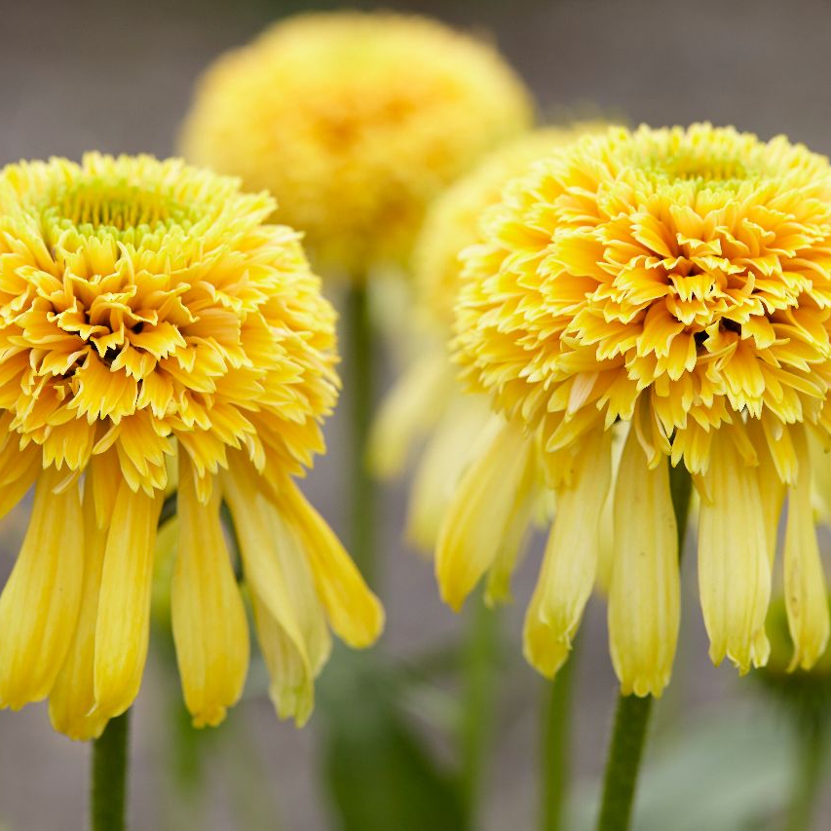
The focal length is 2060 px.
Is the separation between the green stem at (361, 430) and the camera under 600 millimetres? yes
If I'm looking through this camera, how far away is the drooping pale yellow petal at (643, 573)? approx. 277 millimetres
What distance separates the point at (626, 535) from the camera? approx. 280 millimetres
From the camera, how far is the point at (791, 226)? approx. 279 millimetres
